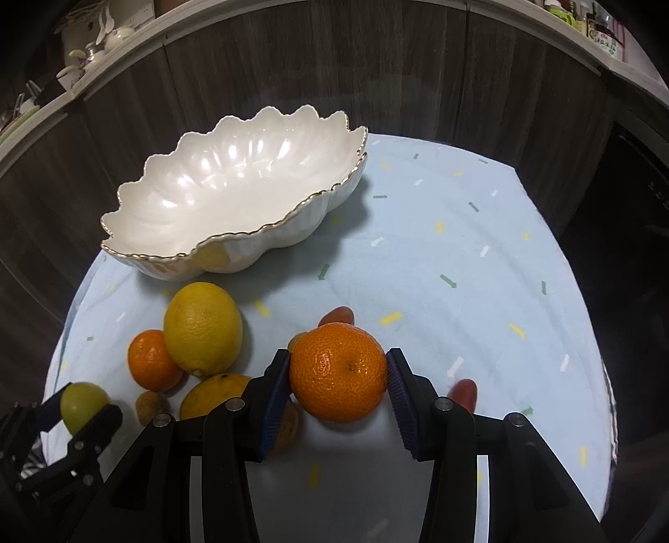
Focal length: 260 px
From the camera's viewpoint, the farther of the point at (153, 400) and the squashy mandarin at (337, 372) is the point at (153, 400).
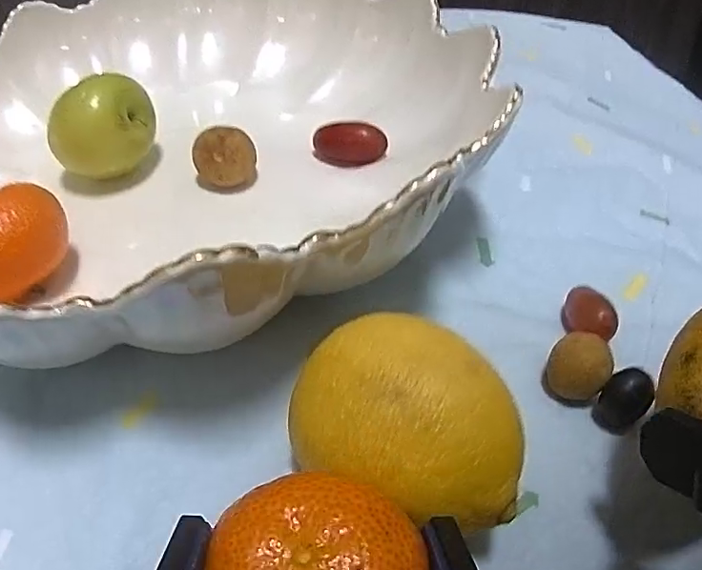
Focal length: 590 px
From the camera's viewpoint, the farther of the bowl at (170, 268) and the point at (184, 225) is the point at (184, 225).
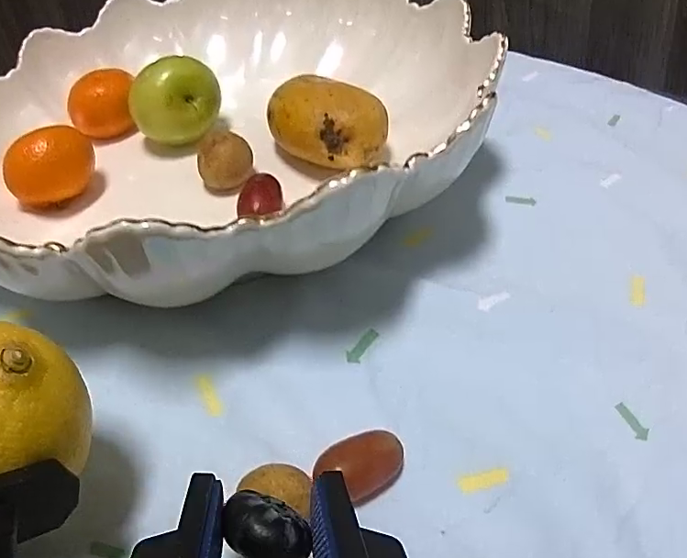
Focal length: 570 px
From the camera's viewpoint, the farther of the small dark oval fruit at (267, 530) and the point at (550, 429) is the point at (550, 429).
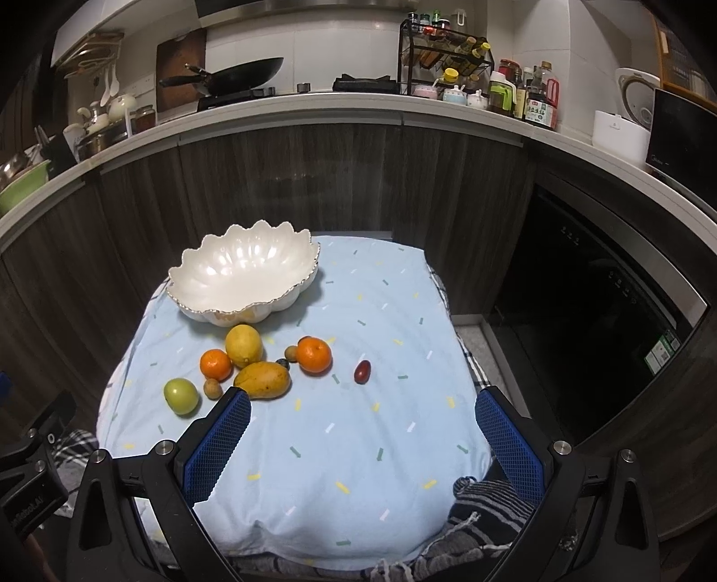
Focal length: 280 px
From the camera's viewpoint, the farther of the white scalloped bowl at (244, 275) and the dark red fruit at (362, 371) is the white scalloped bowl.
